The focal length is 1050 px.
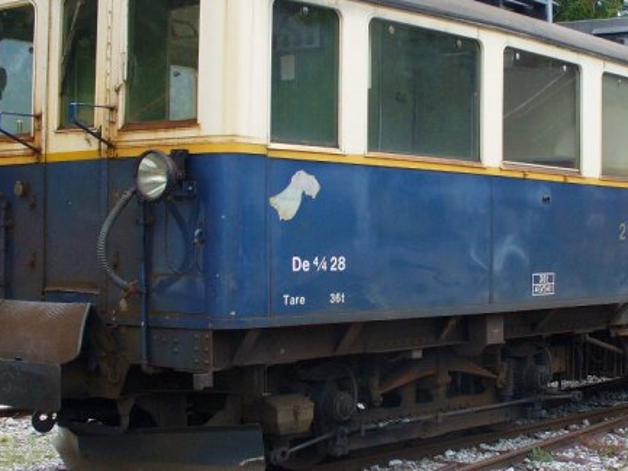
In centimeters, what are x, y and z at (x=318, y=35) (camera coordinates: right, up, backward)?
(3, 124, -654)

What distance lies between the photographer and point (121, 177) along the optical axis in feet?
21.7

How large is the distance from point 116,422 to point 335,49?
2.96 metres

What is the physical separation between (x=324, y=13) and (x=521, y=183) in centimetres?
238

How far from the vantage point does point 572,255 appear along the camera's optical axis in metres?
8.65

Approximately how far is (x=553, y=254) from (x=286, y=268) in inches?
118

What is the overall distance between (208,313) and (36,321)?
4.12 feet

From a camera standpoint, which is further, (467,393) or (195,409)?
(467,393)

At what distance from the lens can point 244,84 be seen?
6.04m

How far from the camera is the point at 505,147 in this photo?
7947 mm

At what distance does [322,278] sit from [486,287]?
5.72 ft

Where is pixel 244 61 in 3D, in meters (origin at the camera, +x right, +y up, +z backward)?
(-0.39, 0.99, -6.04)

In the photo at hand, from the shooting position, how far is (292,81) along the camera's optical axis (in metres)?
6.38

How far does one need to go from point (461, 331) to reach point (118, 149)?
2.98 metres

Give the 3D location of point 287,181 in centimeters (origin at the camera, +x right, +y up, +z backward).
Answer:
(-15, 32, -630)

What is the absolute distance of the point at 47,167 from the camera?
7.05m

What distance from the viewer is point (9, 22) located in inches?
295

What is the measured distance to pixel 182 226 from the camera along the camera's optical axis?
6.21 m

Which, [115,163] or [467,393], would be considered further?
[467,393]

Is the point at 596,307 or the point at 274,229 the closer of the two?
the point at 274,229

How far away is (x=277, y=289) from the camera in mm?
6244
